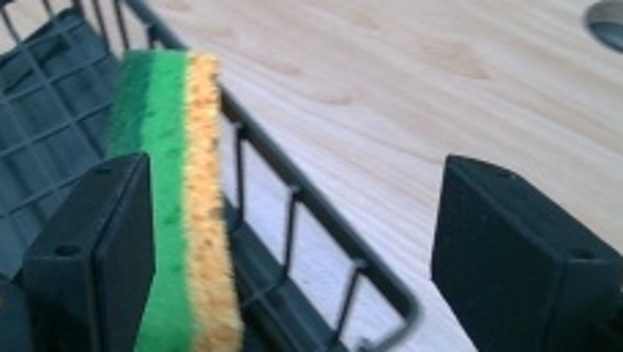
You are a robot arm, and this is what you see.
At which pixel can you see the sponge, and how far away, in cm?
195,208, 14 centimetres

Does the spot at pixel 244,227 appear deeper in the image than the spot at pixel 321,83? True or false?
False.

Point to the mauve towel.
Mauve towel not found.

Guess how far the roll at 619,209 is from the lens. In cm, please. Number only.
Can't see any roll.

